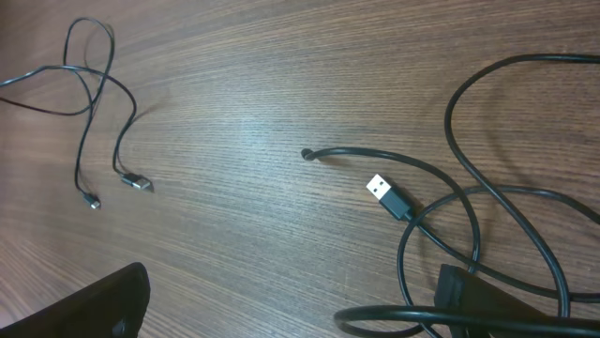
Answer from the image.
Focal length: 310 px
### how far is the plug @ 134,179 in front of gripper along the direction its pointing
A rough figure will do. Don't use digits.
Two hundred seventeen millimetres.

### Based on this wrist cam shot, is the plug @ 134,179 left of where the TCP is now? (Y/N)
Y.

